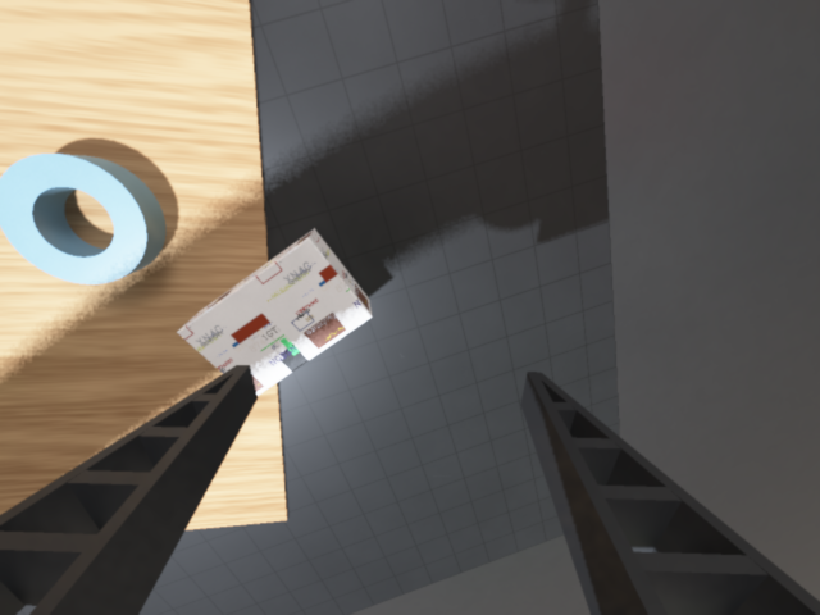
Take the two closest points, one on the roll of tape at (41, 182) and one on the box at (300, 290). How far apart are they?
~3.5 cm.

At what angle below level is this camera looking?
~67 degrees.

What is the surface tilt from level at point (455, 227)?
~0 degrees.

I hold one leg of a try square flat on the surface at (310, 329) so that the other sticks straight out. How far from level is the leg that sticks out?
~90 degrees.

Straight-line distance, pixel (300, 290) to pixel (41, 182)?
~11.9 cm.

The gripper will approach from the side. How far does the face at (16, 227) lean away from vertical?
~90 degrees.

